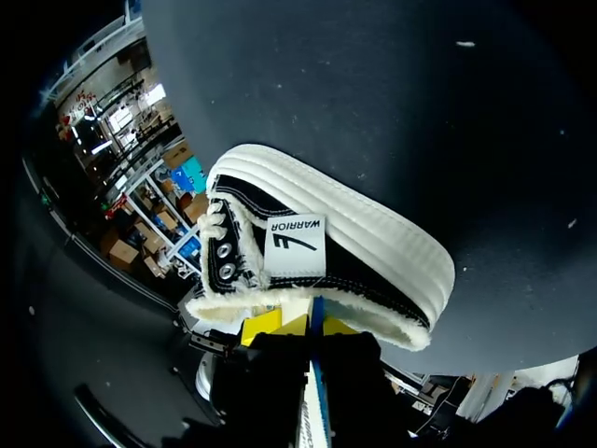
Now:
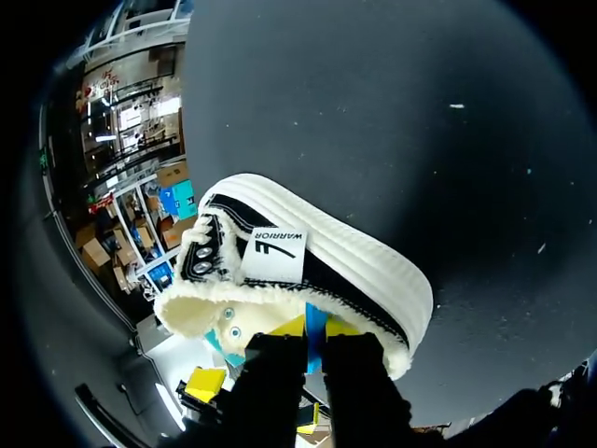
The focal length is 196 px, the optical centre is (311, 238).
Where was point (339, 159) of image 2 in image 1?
[336, 116]
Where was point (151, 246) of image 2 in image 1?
[176, 226]
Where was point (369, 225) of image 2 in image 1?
[383, 185]
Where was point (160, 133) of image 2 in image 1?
[156, 120]
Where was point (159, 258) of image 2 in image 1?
[186, 234]
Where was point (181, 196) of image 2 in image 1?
[193, 171]
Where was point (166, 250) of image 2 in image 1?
[191, 225]
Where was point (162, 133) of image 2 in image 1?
[158, 118]
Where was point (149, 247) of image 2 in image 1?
[174, 228]
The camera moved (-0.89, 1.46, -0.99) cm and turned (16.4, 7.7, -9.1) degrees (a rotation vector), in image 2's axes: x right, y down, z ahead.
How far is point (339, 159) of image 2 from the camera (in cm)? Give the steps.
Match in image 1: (336, 116)
Lens distortion: too large to triangulate
Depth by eye ≈ 11.1 cm
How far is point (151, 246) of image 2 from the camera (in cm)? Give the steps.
Match in image 1: (176, 226)
Lens distortion: too large to triangulate
Depth by eye ≈ 225.4 cm
